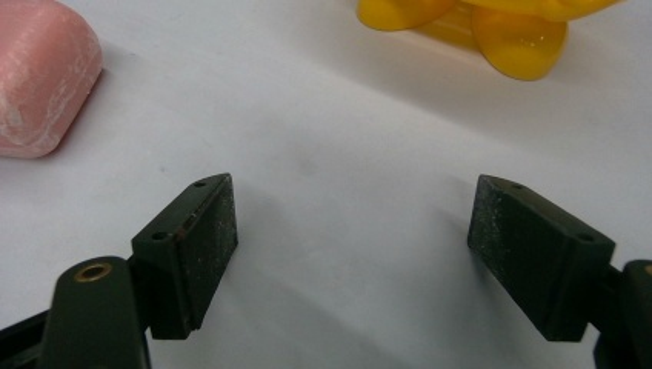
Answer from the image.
Input: Camera-to-pink block at column 39, row 73 range? (in centimeters)
Output: 10.4 cm
Input: Camera distance of the orange bowl at column 492, row 26? (in centimeters)
Output: 13.5 cm
Input: How far from the camera would you say the point at column 380, row 51 is? (in centimeters)
Output: 14.2 cm
